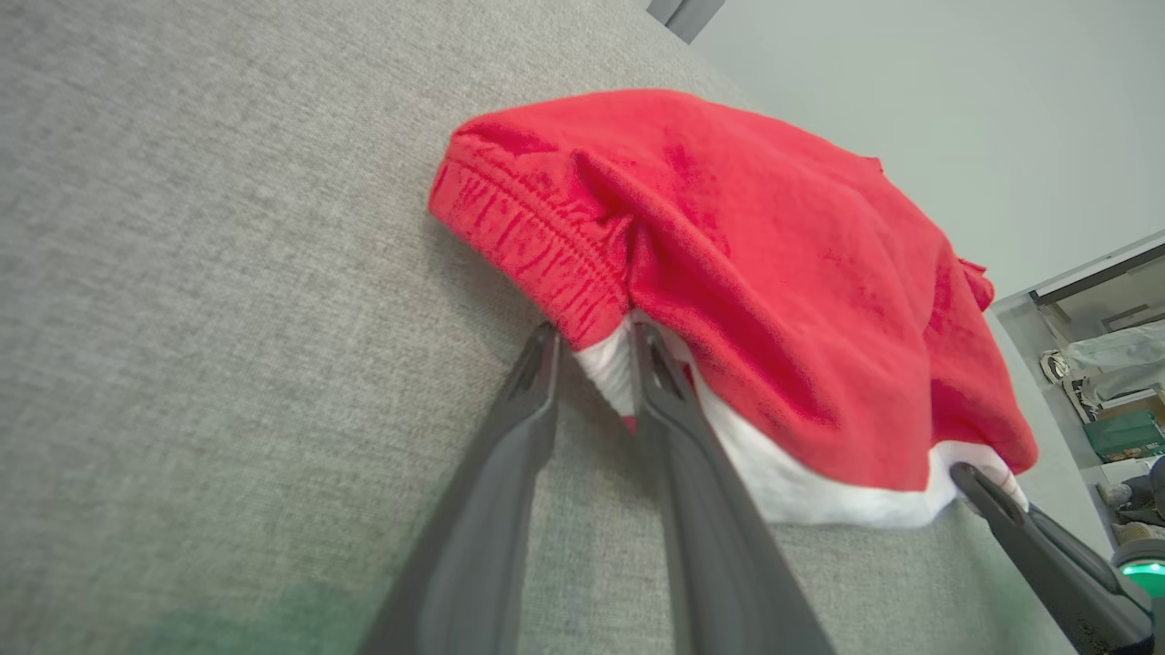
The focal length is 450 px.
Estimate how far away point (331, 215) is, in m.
0.103
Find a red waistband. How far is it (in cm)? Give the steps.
Position in the image: (522, 236)
Edges: (446, 158), (618, 322)
Size in pixels = √((618 - 446)² + (322 - 158)²) = 238 px
Actual size ≈ 5.6 cm
Depth = focal length × actual size / size in pixels = 450 × 5.6 / 238 = 10.6 cm
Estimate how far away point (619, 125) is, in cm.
12.3
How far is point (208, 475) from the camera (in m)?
0.075
